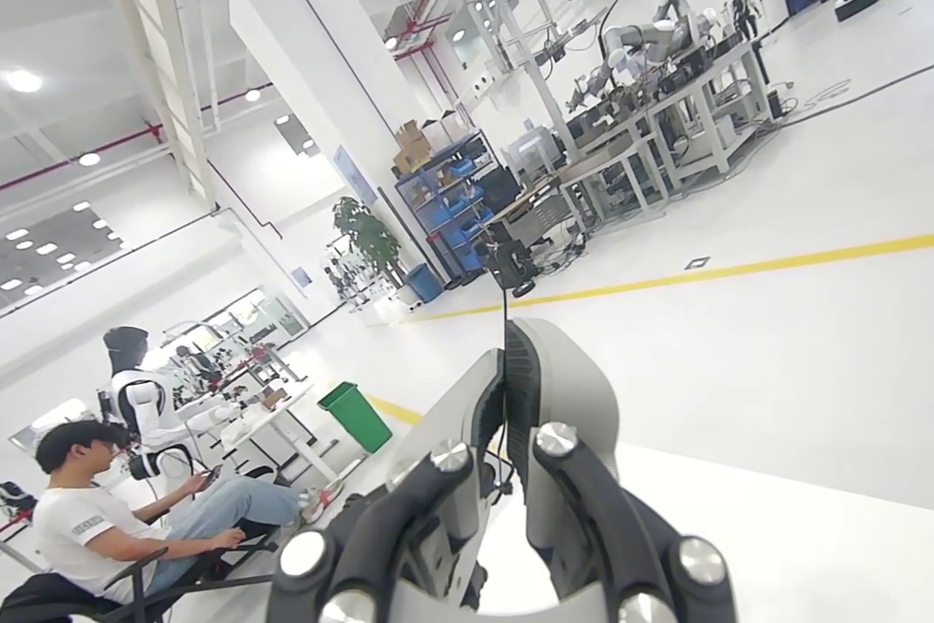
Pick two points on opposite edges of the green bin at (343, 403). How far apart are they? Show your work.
Actual span ≈ 49.3 cm
Edges: (331, 390), (384, 443)
Apparent span = sqrt((384 - 331)^2 + (443 - 390)^2) = 75 px
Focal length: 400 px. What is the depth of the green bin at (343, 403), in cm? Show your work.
Distance = focal length * actual span / apparent span = 400 * 49.3 / 75 = 262.9 cm
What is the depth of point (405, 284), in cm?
557.5
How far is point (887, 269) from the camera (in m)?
1.542
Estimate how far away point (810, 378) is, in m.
1.354
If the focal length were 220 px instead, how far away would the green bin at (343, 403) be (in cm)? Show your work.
Distance = focal length * actual span / apparent span = 220 * 49.3 / 75 = 144.6 cm
